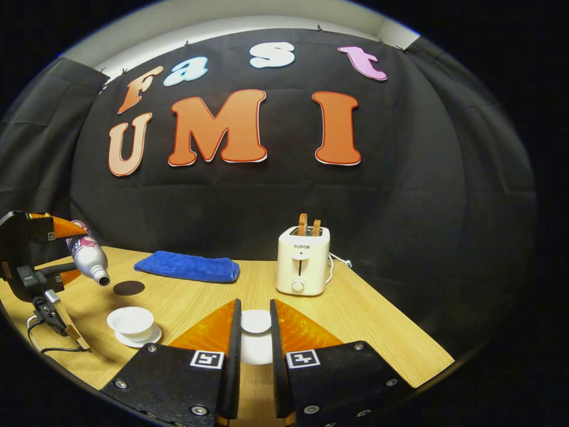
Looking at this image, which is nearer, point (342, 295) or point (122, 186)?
point (342, 295)

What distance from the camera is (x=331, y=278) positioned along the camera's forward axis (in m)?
0.509

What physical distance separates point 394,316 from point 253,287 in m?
0.360

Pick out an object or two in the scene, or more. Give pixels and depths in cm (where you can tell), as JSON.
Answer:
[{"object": "white lid", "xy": [256, 321]}, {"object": "bottle", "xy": [88, 254]}, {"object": "toaster", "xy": [301, 261], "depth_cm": 40.4}, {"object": "dark round coaster", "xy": [128, 287], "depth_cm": 34.2}, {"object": "open teacup", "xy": [131, 320], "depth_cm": 16.6}, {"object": "blue cloth", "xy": [185, 267], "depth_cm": 51.3}]

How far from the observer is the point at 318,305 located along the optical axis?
369 mm

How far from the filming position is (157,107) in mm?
556

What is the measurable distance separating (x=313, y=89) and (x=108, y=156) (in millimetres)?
974

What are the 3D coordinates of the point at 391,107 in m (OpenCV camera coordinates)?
(0.415, -0.435, 0.507)

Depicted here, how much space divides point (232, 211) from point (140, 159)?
0.479m

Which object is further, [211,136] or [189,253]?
[189,253]

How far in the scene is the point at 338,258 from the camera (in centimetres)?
63.5

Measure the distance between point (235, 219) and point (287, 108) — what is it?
46.4 centimetres

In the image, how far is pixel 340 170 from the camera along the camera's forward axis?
22.33 inches

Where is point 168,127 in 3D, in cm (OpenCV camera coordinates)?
(-43.7, -39.4, 56.6)

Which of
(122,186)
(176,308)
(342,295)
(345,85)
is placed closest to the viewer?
(176,308)

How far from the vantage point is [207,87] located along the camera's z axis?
0.544 meters

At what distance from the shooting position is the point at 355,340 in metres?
0.235

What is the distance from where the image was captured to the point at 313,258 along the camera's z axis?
400 mm
